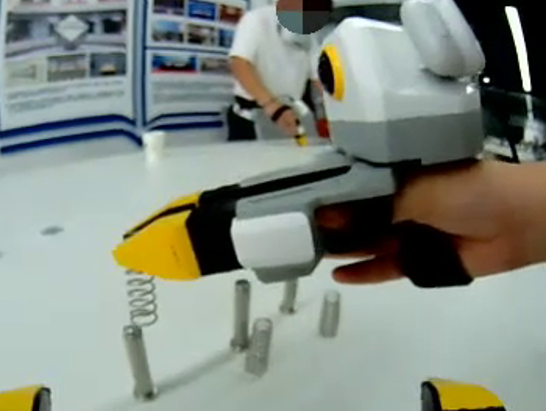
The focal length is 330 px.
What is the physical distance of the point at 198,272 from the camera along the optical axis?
13.5cm

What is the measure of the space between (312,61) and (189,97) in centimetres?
116.0

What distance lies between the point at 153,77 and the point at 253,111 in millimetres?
1082

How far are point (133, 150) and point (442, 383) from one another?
7.878ft

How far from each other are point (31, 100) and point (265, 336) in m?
2.121

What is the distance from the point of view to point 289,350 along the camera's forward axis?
0.794ft

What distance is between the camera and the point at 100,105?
6.325ft

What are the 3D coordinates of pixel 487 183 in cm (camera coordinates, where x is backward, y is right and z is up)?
(-12.6, 9.7, 1.2)

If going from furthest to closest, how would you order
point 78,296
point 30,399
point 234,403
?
point 78,296 > point 234,403 > point 30,399

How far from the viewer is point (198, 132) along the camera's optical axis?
2565 mm

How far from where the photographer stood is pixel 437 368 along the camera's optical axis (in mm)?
222

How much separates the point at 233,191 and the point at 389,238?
0.088 meters

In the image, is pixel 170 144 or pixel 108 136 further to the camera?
pixel 170 144

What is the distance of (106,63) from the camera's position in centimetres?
186.6

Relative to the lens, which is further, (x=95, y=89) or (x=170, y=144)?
(x=170, y=144)

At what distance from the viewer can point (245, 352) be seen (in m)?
0.236

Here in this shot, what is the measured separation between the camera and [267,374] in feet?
0.709

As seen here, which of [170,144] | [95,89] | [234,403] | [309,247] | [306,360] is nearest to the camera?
[309,247]

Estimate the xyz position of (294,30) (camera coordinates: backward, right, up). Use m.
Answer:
(-1.390, 0.118, 0.813)

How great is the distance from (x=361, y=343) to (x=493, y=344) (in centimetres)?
14.1

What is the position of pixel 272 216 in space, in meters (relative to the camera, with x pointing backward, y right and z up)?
(-0.121, 0.000, -0.004)

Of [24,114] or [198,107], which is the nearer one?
[24,114]

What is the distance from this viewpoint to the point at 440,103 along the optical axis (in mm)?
117
